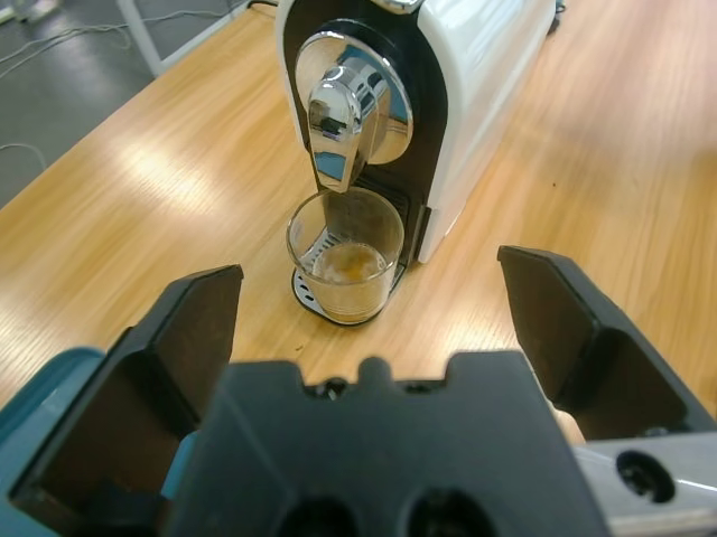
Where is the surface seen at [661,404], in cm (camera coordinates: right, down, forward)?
(5.6, 2.2, 6.2)

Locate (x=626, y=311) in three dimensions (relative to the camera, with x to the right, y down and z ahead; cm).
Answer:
(23.8, 2.0, 30.1)

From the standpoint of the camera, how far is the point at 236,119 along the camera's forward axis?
39.4 centimetres

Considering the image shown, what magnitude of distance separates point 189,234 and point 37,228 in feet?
0.523

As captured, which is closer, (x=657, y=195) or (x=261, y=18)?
(x=657, y=195)

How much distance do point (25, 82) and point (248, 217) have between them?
7.319ft

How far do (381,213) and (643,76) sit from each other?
47.9cm

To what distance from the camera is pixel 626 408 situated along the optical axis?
0.229 feet

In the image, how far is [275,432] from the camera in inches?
1.88

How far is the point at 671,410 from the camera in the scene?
0.060m

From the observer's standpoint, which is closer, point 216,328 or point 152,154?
point 216,328

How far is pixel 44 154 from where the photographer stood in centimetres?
136.9

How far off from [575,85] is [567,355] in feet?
1.615

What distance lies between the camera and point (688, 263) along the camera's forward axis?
0.322 meters

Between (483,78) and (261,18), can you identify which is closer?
(483,78)

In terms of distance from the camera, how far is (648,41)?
466 millimetres

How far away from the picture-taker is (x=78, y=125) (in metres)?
1.442

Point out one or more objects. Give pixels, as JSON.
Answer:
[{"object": "small clear glass cup", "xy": [345, 260]}]
